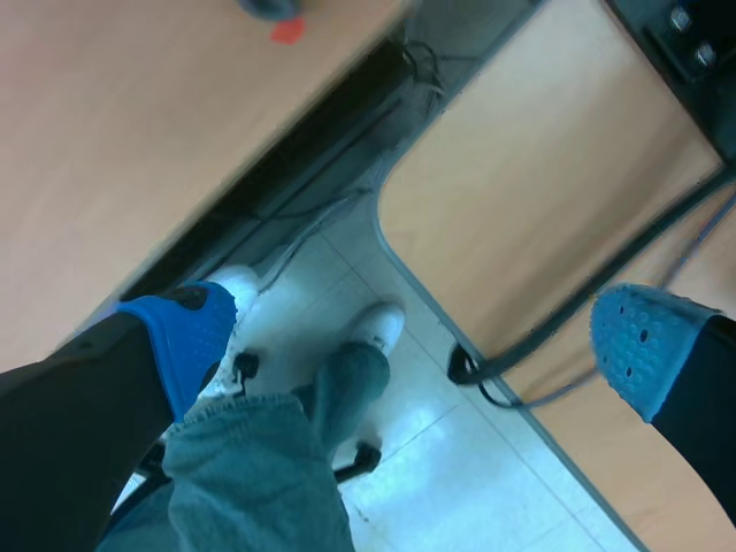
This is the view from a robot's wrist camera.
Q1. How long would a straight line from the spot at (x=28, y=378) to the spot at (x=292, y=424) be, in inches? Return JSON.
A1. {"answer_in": 26.2}

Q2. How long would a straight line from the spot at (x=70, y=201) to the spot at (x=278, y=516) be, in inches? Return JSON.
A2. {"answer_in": 17.2}

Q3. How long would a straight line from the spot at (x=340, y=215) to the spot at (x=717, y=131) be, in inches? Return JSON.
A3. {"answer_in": 34.8}

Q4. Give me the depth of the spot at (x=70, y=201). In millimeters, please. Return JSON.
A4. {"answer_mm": 410}

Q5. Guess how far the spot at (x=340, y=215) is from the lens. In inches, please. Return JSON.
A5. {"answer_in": 45.2}

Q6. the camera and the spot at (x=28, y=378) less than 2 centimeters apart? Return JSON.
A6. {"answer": false}

